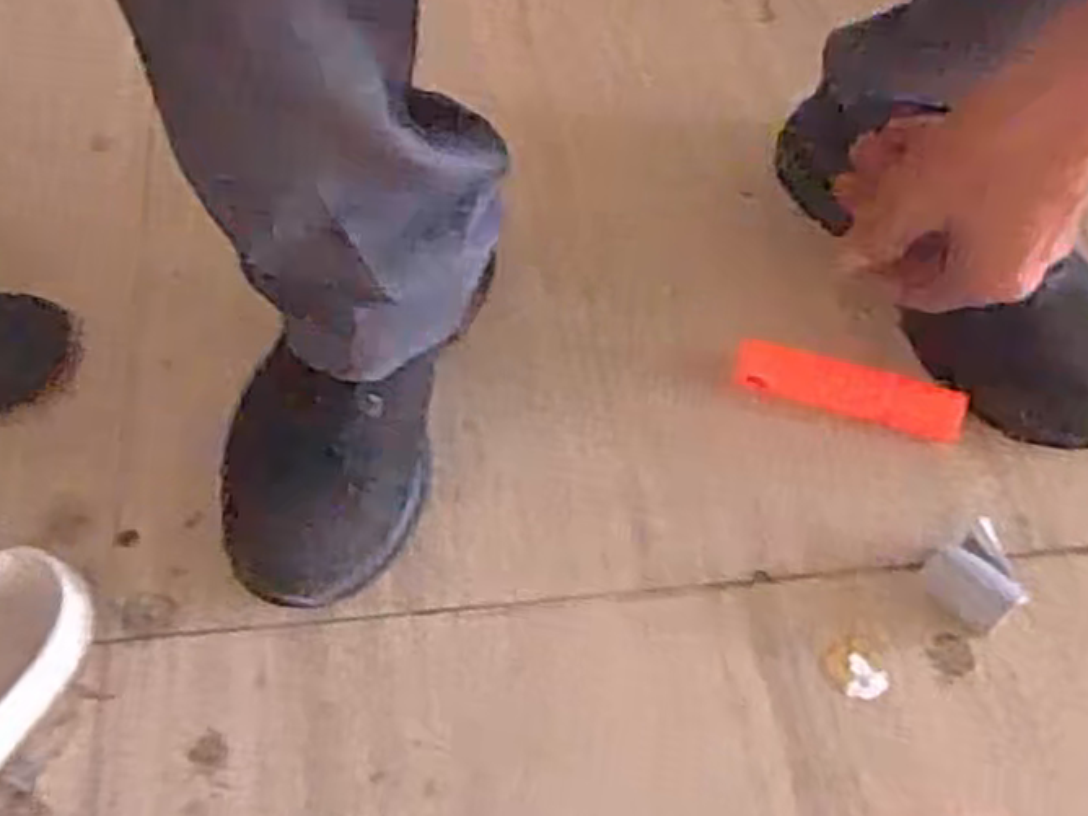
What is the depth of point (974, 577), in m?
0.55
